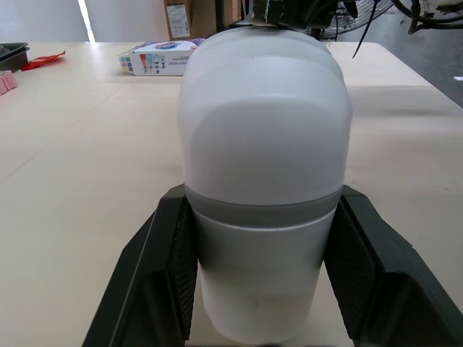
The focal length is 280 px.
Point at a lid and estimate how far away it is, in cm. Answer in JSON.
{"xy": [264, 108], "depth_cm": 5.9}
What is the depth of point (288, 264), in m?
0.07
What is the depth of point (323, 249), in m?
0.08
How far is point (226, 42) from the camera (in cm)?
7.2
